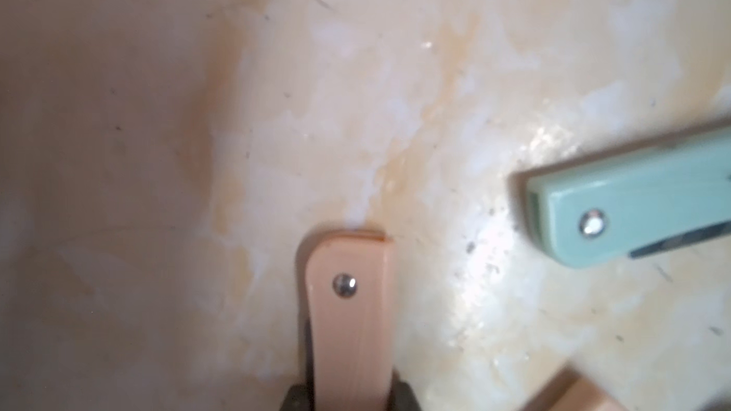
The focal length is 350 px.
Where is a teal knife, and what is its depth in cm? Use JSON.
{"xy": [658, 198], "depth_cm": 7.9}
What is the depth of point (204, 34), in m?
0.083
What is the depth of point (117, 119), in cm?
8.6
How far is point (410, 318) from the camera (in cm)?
9.3
